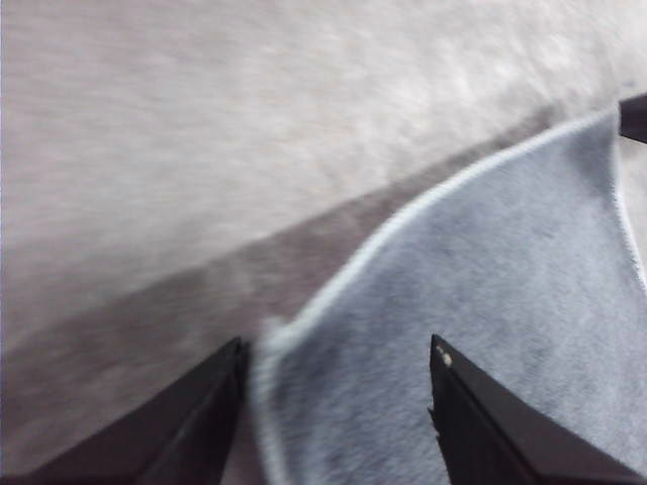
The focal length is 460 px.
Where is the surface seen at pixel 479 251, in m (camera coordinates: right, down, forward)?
(0.060, 0.004, 0.194)

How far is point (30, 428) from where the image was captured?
3.92 inches

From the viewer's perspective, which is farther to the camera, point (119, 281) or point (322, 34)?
point (322, 34)

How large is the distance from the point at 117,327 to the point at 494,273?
0.482 ft

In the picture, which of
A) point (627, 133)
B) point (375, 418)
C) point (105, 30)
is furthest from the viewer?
point (627, 133)

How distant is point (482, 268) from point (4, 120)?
167 millimetres

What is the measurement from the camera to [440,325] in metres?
0.173

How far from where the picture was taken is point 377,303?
0.159m

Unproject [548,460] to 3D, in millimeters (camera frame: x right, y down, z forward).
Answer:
(33, 34, 72)

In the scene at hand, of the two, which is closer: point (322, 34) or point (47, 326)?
point (47, 326)

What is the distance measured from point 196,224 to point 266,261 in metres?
0.023

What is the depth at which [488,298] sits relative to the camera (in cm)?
19.1

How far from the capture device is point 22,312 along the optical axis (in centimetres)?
10.3

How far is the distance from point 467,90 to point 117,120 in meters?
0.152

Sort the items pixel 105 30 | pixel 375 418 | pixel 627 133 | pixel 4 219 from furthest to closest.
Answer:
1. pixel 627 133
2. pixel 375 418
3. pixel 105 30
4. pixel 4 219

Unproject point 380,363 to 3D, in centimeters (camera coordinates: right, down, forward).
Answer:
(1.5, 4.1, 15.5)

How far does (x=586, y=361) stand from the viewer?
0.219 m

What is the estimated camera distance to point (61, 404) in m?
0.103

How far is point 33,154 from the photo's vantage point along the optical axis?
0.110 meters

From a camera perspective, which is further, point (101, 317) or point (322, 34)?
point (322, 34)

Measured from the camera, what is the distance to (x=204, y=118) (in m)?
0.136

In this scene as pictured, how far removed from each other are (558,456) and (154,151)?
0.116 m
